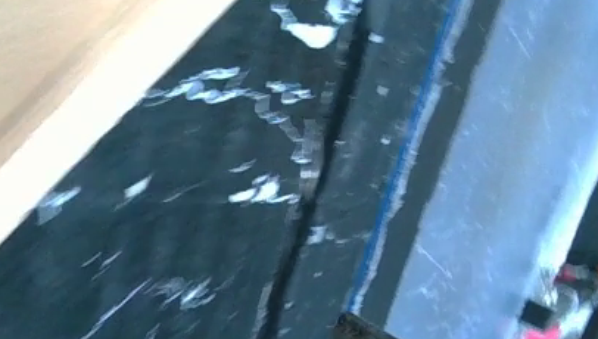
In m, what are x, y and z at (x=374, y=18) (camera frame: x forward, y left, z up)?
(0.290, -0.030, 0.063)

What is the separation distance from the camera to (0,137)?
0.483ft

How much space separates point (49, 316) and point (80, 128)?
0.064m

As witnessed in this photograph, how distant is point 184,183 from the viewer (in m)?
0.219

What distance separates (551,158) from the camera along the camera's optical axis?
622 millimetres

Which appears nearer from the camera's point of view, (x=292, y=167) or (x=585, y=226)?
(x=292, y=167)

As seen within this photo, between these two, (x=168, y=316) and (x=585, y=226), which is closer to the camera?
(x=168, y=316)

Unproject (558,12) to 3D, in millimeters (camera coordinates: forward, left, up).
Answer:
(489, -170, 103)

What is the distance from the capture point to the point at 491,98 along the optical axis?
0.438 m

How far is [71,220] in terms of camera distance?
18.1cm

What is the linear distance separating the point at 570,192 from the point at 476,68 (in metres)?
0.394

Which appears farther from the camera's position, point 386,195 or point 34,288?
point 386,195

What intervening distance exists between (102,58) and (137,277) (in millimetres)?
83

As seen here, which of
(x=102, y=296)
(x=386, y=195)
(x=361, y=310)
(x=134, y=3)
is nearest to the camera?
(x=134, y=3)

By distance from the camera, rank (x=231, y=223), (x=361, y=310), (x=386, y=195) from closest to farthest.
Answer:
(x=231, y=223)
(x=386, y=195)
(x=361, y=310)

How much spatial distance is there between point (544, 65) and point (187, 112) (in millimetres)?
361

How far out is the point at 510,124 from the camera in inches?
19.31

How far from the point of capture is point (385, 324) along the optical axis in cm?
42.6

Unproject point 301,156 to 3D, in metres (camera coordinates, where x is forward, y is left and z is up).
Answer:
(0.277, 0.000, 0.005)

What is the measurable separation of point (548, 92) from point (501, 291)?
0.684 feet

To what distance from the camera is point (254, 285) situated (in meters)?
0.279

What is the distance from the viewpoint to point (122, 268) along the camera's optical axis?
0.676 feet
